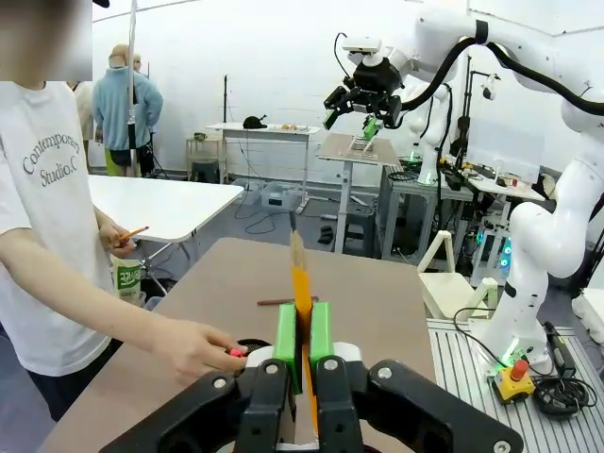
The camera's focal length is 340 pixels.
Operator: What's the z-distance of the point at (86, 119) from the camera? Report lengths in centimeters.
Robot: 301 centimeters
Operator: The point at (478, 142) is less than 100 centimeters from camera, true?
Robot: no
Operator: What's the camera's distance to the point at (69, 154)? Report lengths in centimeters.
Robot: 55 centimeters
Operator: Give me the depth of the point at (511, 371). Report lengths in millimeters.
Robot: 647 millimeters
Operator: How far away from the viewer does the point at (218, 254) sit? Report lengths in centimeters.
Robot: 95 centimeters
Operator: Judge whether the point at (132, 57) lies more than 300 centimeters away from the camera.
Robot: no
